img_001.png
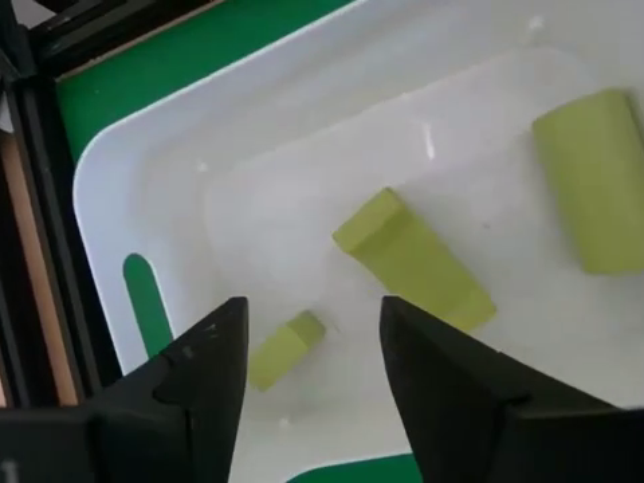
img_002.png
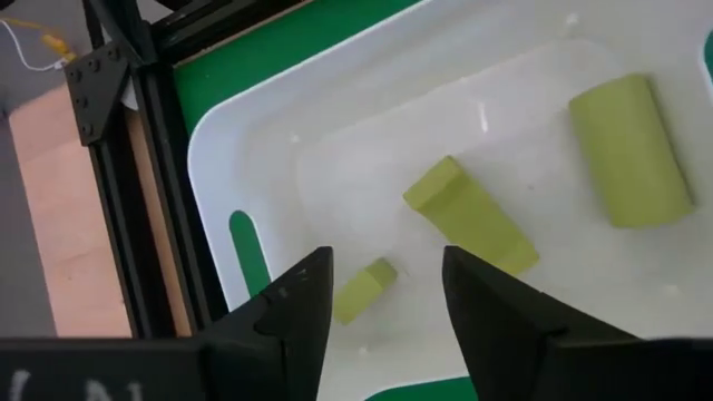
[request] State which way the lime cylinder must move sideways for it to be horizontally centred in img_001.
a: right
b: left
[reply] b
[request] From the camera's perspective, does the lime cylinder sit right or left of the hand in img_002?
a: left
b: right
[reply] b
